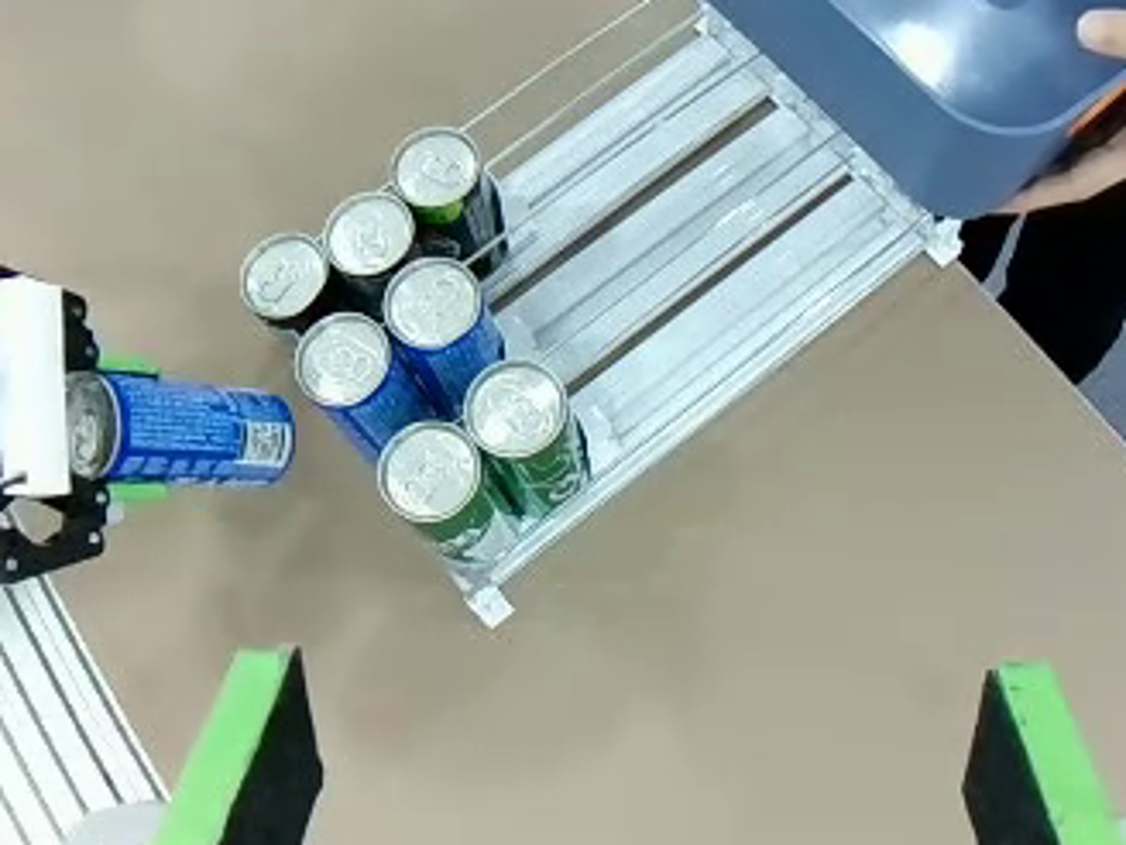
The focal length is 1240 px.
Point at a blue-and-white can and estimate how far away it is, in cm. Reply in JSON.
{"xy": [149, 431], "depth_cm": 54.0}
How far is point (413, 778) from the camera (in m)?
0.682
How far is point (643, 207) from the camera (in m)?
0.802
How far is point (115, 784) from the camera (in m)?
0.816
